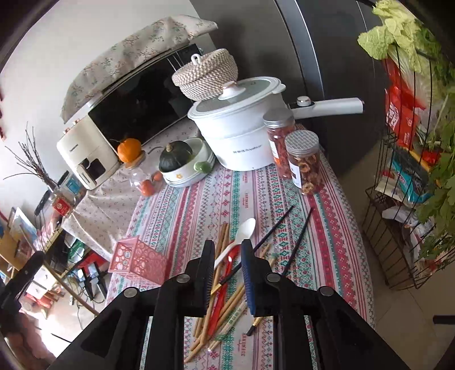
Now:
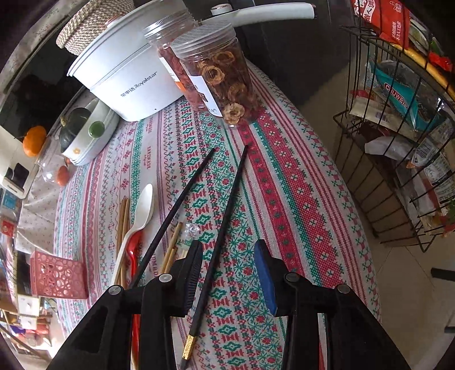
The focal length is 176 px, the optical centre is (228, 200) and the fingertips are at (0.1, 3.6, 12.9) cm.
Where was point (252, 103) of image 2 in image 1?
[317, 182]
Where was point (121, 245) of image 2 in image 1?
[224, 252]
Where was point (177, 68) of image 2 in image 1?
[280, 151]
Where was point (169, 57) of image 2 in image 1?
[277, 143]
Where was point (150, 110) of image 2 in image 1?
[249, 167]
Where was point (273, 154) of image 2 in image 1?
[325, 215]
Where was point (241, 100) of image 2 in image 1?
[312, 180]
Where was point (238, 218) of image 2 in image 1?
[303, 245]
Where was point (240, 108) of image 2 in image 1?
[311, 186]
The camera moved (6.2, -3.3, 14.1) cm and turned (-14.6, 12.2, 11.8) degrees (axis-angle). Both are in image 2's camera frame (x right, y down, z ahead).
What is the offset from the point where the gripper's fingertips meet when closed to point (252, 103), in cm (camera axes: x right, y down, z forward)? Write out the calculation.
Match in image 1: (317, 182)
Lens distortion: too large to triangulate
Depth ~ 17.0 cm
Right of the camera ~ 2.6 cm
Down from the camera ~ -10.6 cm
Offset = (right, down, depth) - fingertips = (2.6, -10.6, 17.0) - (0.1, 3.6, 12.9) = (2.5, -14.2, 4.1) cm
If I closed now, would that point be between the fingertips? no
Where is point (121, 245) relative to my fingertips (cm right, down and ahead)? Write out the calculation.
Match in image 1: (224, 252)
Lens distortion: too large to triangulate
Depth ~ 17.3 cm
Right of the camera ~ -12.5 cm
Down from the camera ~ 5.3 cm
Offset = (right, down, depth) - fingertips = (-12.5, 5.3, 17.3) - (0.1, 3.6, 12.9) = (-12.6, 1.7, 4.4) cm
If I closed now, would that point be between the fingertips? no
